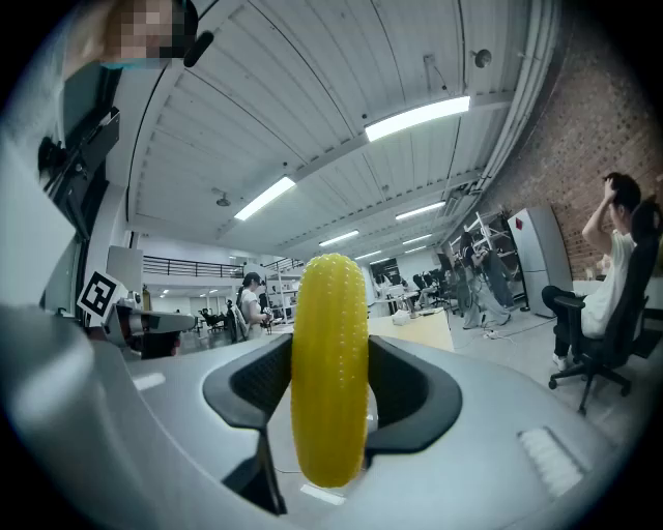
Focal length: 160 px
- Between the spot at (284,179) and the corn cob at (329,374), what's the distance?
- about 2.01 metres
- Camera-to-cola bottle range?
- can't see any cola bottle
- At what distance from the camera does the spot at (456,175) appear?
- about 2.64 metres
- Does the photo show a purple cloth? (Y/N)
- N
